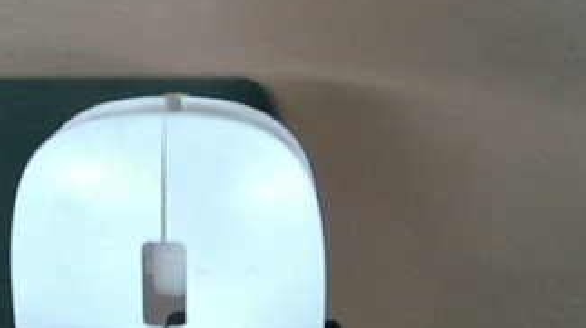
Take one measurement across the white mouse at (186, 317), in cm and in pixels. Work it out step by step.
True size ≈ 5.6 cm
Edges: (15, 317), (323, 317)
Size in pixels = 323 − 15 = 308 px
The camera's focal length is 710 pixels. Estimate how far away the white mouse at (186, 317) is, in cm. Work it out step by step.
Depth = focal length × true size ÷ size in pixels = 710 × 5.6 ÷ 308 = 12.9 cm
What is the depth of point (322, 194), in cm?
19.6
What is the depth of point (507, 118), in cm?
18.6
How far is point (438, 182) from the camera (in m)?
0.192
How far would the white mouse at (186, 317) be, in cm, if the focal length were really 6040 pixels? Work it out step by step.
Depth = focal length × true size ÷ size in pixels = 6040 × 5.6 ÷ 308 = 109.8 cm
